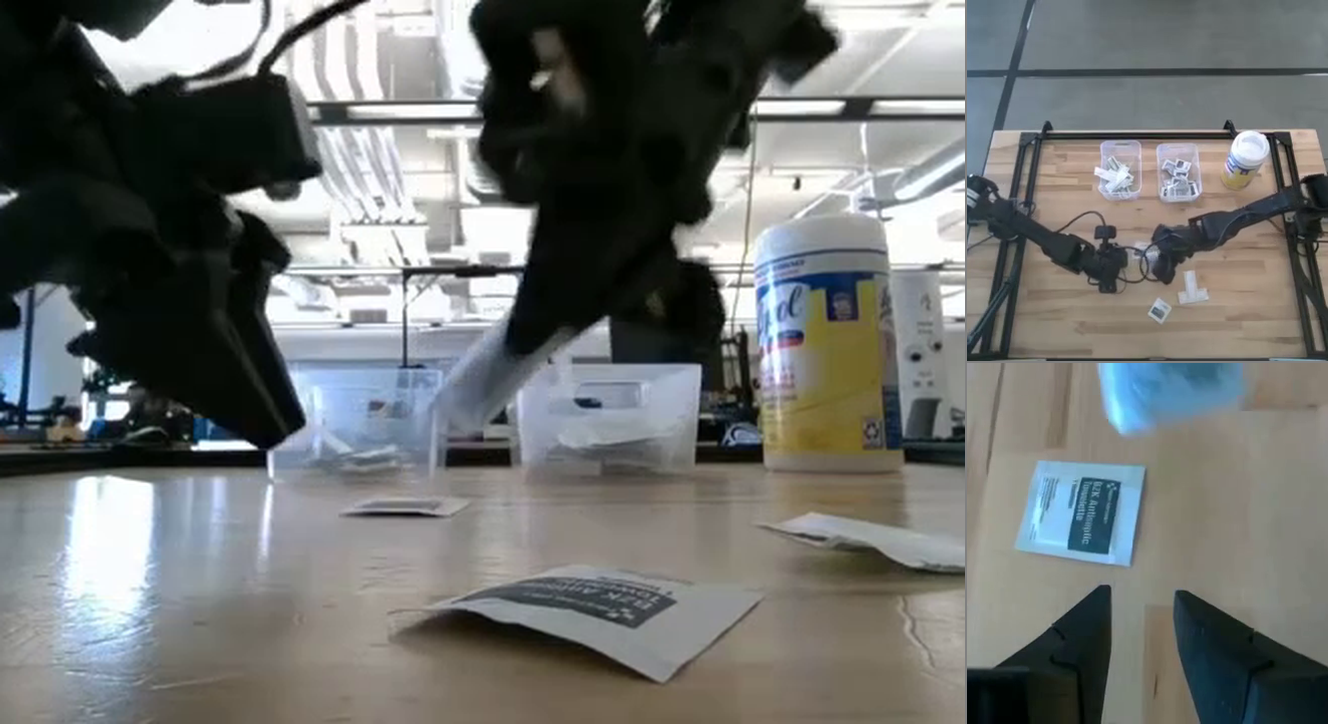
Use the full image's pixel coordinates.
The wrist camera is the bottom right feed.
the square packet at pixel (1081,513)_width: 57 millimeters
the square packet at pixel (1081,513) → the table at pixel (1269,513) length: 84 millimeters
